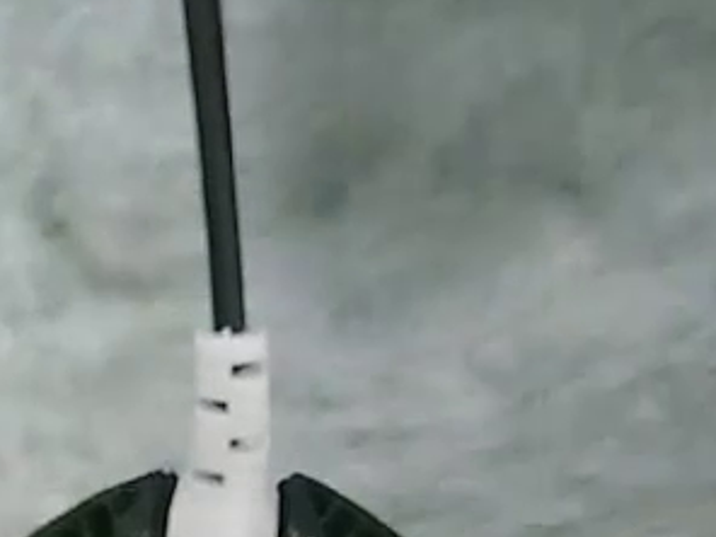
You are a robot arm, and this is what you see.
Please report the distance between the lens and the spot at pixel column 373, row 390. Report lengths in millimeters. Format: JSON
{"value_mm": 156}
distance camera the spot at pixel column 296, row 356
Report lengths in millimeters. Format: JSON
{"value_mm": 153}
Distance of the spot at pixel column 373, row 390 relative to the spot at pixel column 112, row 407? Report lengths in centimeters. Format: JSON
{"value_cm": 3.8}
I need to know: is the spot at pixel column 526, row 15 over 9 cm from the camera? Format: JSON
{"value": true}
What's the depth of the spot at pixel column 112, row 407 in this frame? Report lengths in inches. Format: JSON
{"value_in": 6.2}
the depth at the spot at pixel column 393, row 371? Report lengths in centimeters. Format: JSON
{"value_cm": 15.4}
